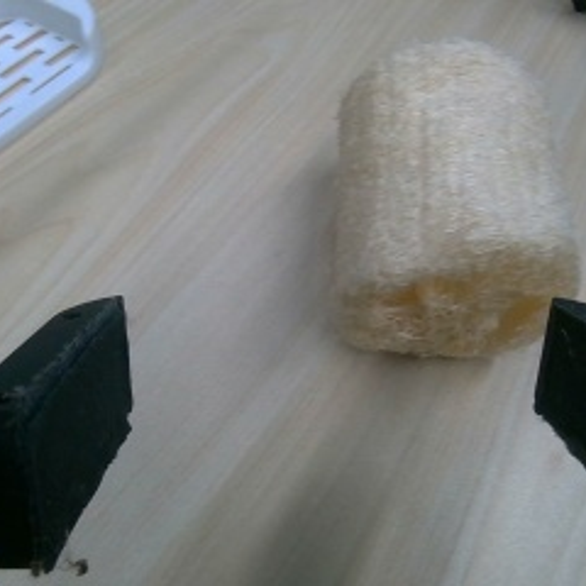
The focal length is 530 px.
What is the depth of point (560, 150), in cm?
21.2
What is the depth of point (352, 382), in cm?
15.7
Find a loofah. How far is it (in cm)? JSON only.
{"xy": [448, 203], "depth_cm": 11.7}
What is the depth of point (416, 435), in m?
0.150
